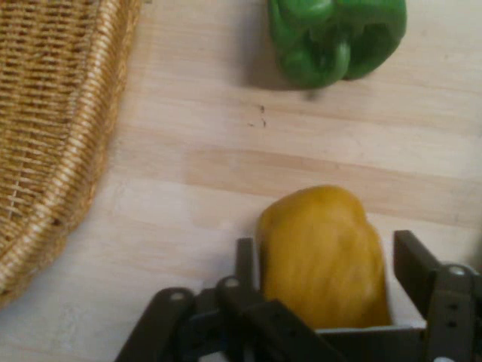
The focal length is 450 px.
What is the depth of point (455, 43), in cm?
24.8
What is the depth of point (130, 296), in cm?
23.7
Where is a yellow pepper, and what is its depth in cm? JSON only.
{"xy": [323, 256], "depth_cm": 16.2}
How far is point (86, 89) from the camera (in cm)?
20.3
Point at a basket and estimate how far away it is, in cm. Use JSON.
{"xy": [44, 127], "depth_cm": 25.9}
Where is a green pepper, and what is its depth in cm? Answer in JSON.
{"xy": [335, 37], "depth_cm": 21.6}
